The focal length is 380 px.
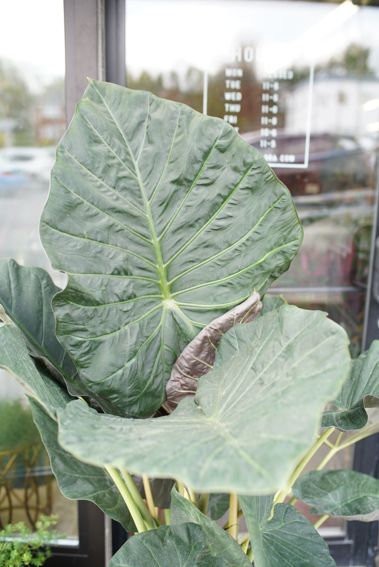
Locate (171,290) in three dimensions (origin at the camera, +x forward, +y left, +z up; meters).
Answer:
(0.67, 0.03, -0.01)

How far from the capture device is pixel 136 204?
1.98ft

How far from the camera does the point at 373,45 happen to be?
133cm

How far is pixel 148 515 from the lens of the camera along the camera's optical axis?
2.26 ft

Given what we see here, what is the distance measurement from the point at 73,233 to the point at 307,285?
1.10m

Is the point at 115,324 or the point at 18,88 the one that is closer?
the point at 115,324

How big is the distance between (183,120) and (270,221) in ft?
0.69

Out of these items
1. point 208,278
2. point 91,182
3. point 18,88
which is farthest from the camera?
point 18,88

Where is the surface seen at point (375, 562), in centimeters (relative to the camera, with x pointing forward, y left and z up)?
(149, -73, -109)

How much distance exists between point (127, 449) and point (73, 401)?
152 millimetres

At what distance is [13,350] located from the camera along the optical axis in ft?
1.65

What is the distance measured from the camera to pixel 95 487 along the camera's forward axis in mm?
664

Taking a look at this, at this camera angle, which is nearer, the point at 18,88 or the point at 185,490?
the point at 185,490

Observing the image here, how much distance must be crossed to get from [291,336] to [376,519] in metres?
0.54

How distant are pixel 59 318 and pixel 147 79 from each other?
1.02 metres

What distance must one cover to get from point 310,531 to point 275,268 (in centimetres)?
47

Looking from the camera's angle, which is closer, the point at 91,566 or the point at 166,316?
the point at 166,316

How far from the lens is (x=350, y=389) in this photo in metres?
0.72

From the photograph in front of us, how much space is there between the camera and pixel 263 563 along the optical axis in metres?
0.43

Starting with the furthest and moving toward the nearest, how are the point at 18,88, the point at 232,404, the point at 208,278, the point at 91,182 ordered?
the point at 18,88
the point at 208,278
the point at 91,182
the point at 232,404

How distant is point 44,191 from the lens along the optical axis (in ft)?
4.51

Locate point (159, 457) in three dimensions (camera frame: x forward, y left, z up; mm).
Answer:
(335, 26, -153)

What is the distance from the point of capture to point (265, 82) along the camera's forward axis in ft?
4.23
